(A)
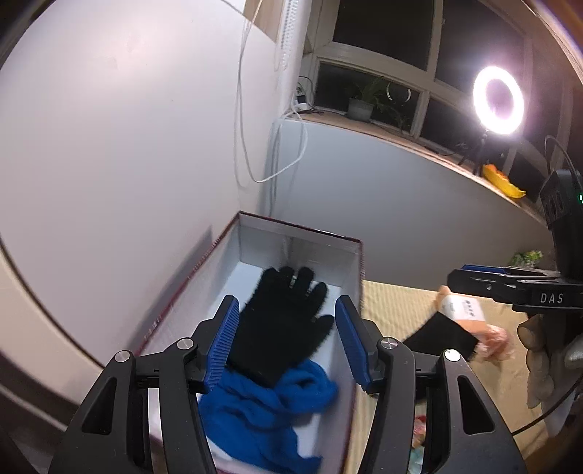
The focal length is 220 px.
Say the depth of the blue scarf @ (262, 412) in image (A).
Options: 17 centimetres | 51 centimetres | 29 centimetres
17 centimetres
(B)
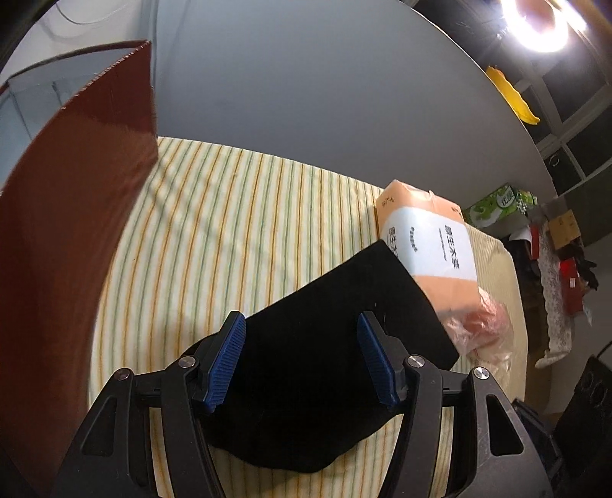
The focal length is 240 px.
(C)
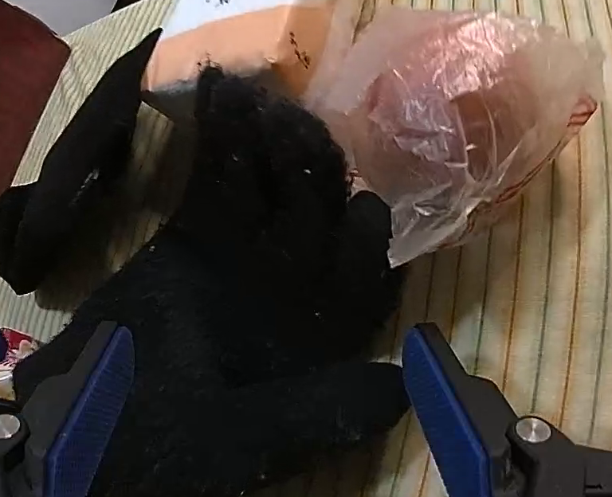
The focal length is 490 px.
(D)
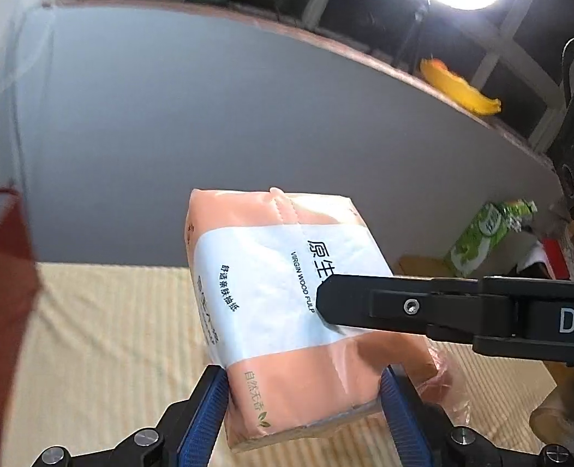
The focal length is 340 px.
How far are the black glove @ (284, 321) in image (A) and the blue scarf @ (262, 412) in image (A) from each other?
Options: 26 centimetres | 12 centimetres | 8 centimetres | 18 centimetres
12 centimetres
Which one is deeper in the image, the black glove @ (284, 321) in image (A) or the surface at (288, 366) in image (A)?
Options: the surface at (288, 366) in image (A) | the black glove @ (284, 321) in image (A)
the black glove @ (284, 321) in image (A)
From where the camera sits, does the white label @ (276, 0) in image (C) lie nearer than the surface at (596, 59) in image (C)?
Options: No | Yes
No
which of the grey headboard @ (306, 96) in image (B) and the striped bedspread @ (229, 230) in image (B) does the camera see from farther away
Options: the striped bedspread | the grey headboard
the grey headboard
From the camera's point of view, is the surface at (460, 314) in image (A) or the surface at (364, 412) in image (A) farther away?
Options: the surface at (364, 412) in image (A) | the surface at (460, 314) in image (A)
the surface at (460, 314) in image (A)
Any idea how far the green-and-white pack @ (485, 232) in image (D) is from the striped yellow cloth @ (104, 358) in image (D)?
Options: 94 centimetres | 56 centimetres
94 centimetres
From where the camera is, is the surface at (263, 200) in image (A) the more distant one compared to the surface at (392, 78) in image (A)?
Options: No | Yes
No
